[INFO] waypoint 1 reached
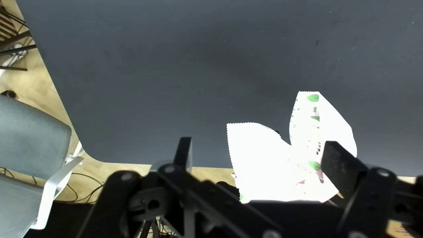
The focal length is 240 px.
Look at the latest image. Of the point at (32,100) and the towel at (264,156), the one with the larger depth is the point at (32,100).
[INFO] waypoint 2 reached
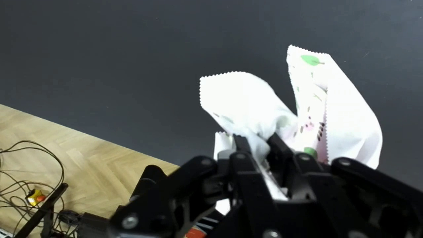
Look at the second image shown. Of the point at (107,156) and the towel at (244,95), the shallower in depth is the towel at (244,95).
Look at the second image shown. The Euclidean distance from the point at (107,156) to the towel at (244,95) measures 1.508 meters.
